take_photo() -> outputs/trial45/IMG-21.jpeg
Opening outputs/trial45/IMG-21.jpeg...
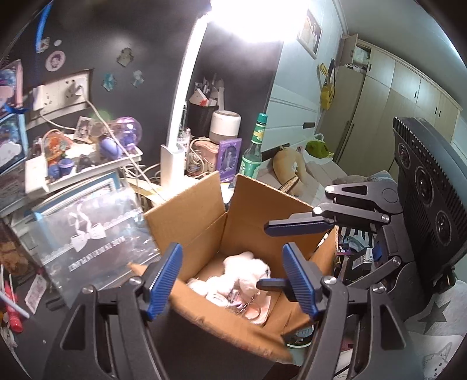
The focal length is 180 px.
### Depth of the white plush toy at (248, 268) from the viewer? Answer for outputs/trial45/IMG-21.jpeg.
Roughly 0.255 metres

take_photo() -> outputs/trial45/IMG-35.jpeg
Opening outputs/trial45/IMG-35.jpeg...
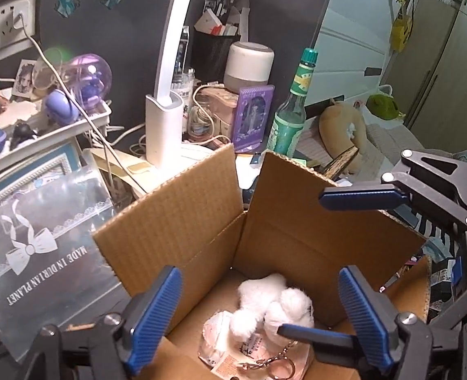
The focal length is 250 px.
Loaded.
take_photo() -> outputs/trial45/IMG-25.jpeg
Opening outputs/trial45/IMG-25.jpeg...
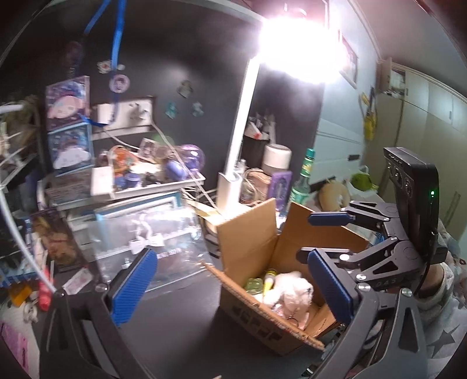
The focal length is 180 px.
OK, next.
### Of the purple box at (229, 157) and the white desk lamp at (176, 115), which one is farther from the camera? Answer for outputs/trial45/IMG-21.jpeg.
The purple box

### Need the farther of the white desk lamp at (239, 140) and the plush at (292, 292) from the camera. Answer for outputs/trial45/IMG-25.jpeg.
The white desk lamp

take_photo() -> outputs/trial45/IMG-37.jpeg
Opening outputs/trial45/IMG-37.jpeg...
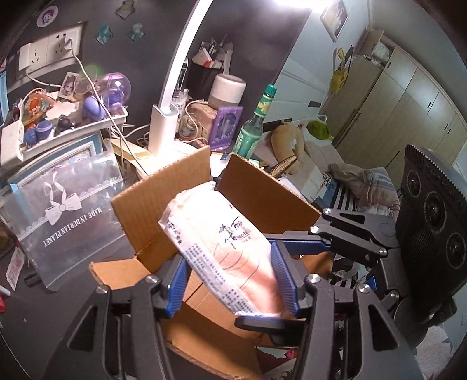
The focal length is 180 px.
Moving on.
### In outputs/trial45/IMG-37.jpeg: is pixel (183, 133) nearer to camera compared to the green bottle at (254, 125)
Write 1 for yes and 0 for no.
0

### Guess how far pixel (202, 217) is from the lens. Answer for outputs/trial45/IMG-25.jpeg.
Roughly 0.445 metres

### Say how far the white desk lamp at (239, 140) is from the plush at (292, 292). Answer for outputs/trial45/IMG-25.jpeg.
Roughly 0.356 metres

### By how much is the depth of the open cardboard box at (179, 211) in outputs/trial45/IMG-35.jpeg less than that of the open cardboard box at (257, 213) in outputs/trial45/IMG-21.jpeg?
0.092 metres

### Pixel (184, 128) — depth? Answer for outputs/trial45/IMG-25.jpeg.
Roughly 0.489 metres

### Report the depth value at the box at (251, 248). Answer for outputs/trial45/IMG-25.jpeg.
Roughly 0.268 metres

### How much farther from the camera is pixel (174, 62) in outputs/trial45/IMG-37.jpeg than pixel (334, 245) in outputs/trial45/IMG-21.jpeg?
0.070 metres

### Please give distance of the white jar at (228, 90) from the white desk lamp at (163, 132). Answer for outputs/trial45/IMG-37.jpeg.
Roughly 0.209 metres

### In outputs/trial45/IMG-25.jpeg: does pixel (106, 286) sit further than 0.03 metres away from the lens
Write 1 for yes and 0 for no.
1

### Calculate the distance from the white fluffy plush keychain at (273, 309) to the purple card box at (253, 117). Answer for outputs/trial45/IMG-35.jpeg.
Roughly 0.375 metres

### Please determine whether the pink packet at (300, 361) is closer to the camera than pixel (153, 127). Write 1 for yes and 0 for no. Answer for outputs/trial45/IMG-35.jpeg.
1

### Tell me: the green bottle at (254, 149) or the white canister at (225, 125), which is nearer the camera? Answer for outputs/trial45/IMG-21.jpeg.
The green bottle

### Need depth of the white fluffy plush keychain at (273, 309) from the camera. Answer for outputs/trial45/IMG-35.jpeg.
Roughly 0.215 metres

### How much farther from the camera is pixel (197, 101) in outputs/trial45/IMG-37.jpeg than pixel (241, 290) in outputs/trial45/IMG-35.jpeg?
0.194 metres

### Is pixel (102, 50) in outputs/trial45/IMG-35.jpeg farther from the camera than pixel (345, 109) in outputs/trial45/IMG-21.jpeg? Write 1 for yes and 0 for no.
0

